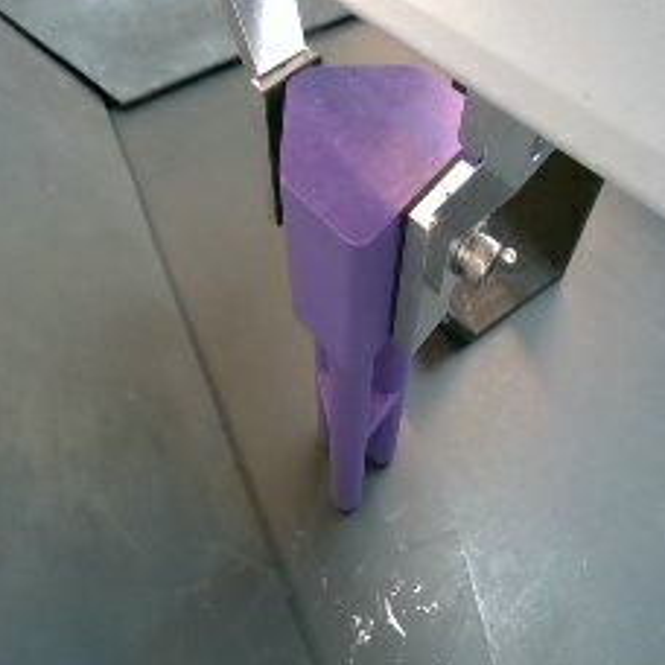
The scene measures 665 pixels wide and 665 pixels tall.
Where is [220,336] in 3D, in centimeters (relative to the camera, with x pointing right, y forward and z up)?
(-7.0, 28.3, -0.2)

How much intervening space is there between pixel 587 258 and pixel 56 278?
32.0 centimetres

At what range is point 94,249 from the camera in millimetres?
261

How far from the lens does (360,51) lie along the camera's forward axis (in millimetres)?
427

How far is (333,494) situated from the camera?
0.227 meters

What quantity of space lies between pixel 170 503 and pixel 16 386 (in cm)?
7.0

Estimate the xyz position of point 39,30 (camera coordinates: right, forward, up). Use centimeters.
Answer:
(-23.6, 36.5, 18.3)

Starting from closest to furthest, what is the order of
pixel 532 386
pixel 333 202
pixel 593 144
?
pixel 593 144
pixel 333 202
pixel 532 386

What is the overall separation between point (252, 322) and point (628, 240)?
0.258m

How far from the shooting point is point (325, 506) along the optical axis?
0.233 metres

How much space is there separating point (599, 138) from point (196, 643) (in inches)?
6.68

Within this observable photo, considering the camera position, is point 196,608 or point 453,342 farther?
point 453,342

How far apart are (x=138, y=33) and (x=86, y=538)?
1.131ft

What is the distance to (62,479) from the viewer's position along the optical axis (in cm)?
16.8

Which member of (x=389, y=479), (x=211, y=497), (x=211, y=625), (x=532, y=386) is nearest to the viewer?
(x=211, y=625)

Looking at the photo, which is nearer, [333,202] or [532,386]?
[333,202]

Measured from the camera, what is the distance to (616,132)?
0.065m

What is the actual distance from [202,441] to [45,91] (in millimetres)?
250

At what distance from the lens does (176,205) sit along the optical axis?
33.7 cm

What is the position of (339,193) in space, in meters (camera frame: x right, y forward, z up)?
(0.002, 0.114, 0.026)

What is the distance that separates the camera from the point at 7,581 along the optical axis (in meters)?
0.138

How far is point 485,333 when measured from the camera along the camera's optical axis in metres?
0.278

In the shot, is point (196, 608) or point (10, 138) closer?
point (196, 608)
